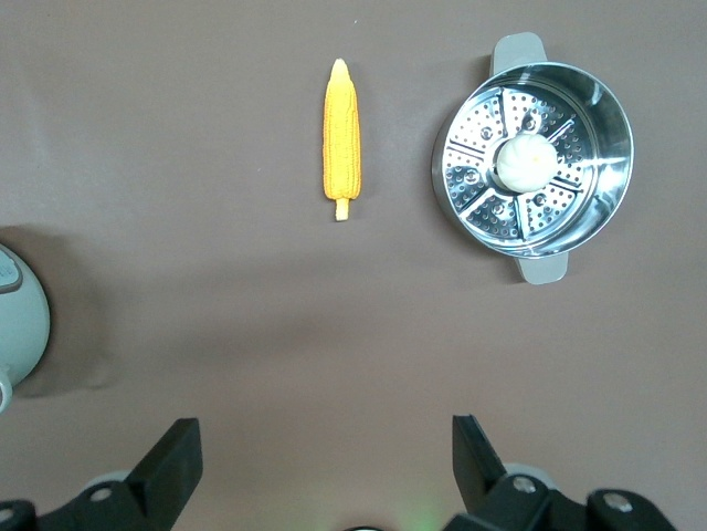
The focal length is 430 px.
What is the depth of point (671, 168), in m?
0.600
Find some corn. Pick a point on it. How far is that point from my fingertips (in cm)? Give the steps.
Where the fingertips would meet: at (328, 423), depth ≈ 16.4 cm
Corn: at (343, 135), depth ≈ 55.7 cm
Ahead = object depth - fingertip depth = 55.7 - 16.4 = 39.3 cm
Right of the fingertips ≈ -0.6 cm
Down from the fingertips ≈ -23.1 cm
Total distance = √(ahead² + right² + down²) = √(39.3² + (-0.6)² + (-23.1)²) = 45.6 cm
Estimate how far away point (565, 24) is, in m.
0.569
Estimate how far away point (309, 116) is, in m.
0.587
